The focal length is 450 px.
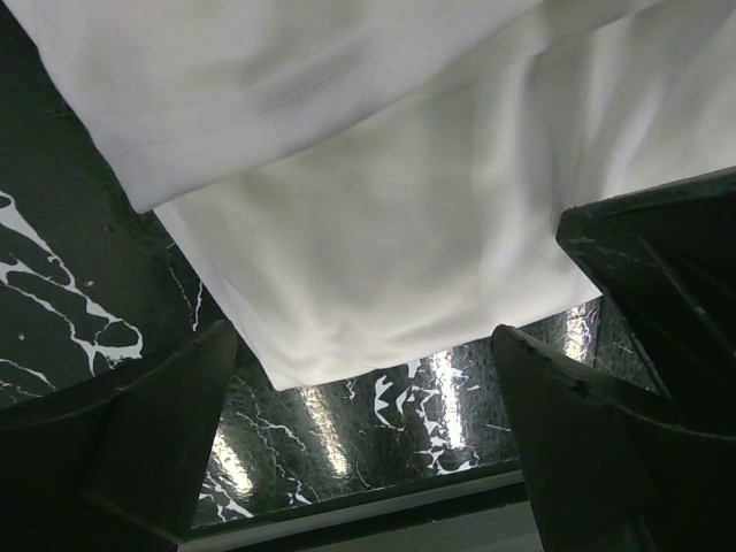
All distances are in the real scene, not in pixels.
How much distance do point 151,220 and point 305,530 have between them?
21.1 centimetres

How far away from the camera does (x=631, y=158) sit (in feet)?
0.518

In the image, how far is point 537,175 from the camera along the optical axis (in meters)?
0.151

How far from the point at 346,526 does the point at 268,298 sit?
0.180 m

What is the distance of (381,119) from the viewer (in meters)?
0.138

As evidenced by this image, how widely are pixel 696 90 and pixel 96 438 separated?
197 millimetres

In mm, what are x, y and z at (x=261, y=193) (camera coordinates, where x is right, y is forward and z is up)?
(-36, 148, 29)

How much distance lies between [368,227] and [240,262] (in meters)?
0.047

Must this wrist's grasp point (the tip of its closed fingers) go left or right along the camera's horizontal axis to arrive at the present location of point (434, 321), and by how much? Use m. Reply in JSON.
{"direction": "right", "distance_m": 0.027}

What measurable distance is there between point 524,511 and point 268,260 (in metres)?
0.233

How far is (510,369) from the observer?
0.450ft

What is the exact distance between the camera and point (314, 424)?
21.8 cm

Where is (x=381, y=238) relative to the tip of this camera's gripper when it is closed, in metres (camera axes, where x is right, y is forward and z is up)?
(0.006, 0.007, 0.034)

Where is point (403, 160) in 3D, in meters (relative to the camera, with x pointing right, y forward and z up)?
(0.011, 0.146, 0.039)

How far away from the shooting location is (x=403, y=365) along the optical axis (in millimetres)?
204

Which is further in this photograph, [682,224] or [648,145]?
[648,145]

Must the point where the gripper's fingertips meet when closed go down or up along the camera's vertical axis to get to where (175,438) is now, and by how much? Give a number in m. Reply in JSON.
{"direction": "down", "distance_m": 0.018}

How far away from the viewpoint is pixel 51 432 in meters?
0.065

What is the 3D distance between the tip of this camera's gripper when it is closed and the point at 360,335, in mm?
25

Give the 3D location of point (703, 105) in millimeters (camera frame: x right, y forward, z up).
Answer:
(116, 154, 61)

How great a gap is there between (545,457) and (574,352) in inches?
4.61

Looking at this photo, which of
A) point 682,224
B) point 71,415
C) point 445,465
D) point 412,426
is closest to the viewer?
point 71,415

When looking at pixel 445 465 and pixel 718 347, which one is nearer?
pixel 718 347

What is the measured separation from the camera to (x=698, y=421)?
7.6 centimetres

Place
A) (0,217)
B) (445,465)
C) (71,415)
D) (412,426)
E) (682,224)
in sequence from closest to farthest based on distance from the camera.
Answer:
(71,415) < (682,224) < (0,217) < (412,426) < (445,465)

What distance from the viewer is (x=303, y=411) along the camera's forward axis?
0.697ft

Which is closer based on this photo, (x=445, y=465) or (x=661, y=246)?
(x=661, y=246)
